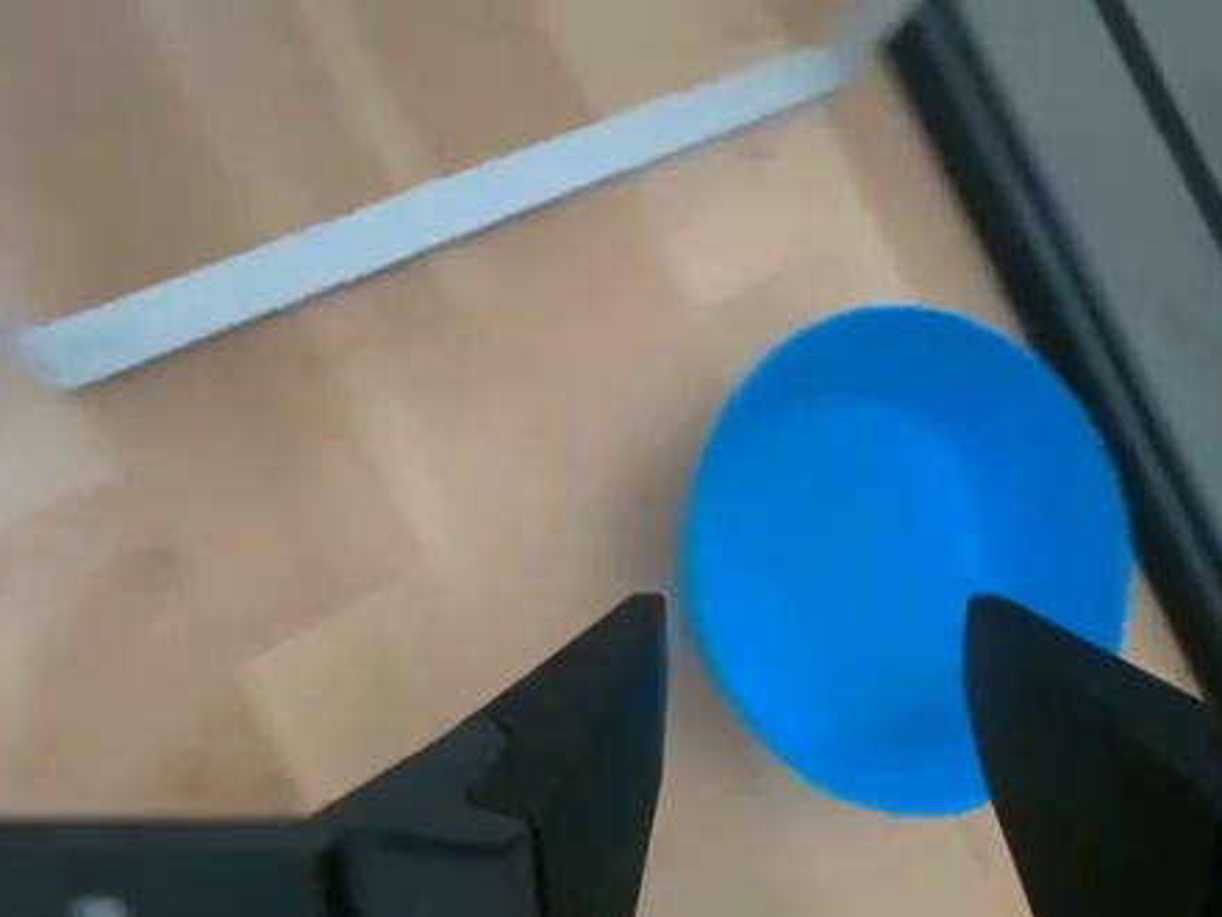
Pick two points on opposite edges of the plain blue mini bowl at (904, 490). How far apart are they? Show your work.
Actual size: about 12.4 cm
Opposite edges: (750, 725), (1051, 372)
Size in the image = sqrt((1051 - 750)^2 + (725 - 372)^2) = 464 px
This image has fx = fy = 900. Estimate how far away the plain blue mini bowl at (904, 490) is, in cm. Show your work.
Depth = focal length * actual size / size in the image = 900 * 12.4 / 464 = 24.1 cm
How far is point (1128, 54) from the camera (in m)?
1.374
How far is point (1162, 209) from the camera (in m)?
1.354
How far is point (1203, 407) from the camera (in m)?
1.326
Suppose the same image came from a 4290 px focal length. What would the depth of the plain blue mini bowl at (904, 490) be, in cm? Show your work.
Depth = focal length * actual size / size in the image = 4290 * 12.4 / 464 = 114.6 cm
